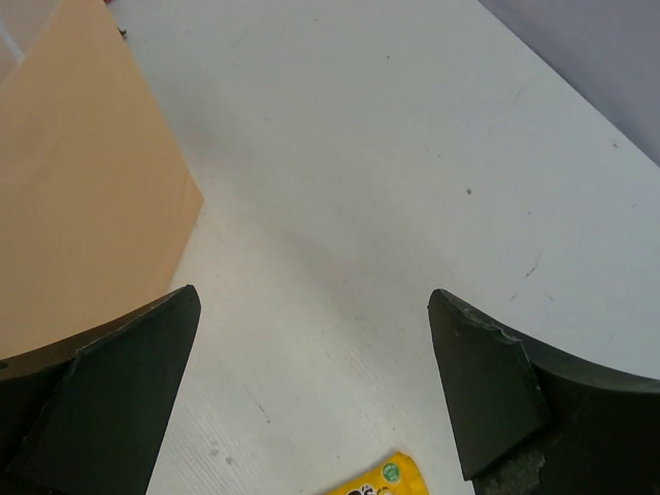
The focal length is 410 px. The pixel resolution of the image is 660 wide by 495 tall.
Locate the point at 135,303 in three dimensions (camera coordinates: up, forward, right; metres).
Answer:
(-0.043, 0.347, -0.168)

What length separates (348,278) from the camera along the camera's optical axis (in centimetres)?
42.8

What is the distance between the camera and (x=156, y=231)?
13.49 inches

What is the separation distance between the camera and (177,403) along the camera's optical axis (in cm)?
38.2

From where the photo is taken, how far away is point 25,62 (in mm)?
173

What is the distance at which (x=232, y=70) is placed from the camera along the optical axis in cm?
50.0

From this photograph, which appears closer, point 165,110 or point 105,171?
point 105,171

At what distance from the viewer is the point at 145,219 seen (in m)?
0.317

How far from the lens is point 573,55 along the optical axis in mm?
506

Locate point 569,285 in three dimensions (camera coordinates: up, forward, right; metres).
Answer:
(-0.035, 0.439, 0.262)

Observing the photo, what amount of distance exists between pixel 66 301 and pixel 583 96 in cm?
61.5

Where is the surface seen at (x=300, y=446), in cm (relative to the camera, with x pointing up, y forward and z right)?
(-18.0, 37.7, -2.8)

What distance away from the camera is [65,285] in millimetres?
243

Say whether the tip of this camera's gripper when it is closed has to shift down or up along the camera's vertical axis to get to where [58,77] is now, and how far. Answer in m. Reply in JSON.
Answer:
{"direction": "up", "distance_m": 0.101}

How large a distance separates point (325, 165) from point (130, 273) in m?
0.243

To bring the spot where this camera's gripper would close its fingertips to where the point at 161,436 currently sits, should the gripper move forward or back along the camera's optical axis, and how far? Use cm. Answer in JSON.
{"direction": "back", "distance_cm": 3.0}

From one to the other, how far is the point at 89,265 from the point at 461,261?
1.147ft

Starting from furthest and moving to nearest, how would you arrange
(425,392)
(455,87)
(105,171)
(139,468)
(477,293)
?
(455,87) → (477,293) → (425,392) → (105,171) → (139,468)

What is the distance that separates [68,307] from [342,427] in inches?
10.10

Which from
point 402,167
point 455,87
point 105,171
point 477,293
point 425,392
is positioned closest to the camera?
point 105,171

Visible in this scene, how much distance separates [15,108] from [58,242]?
0.078 m

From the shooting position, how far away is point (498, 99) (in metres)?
0.508

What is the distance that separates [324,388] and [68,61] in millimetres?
324

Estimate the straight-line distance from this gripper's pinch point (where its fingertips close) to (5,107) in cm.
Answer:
15.4

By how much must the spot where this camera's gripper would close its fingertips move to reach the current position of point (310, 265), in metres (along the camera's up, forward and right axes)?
(0.004, 0.281, -0.014)

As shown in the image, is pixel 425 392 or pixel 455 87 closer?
pixel 425 392

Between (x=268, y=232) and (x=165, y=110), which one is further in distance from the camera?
(x=165, y=110)
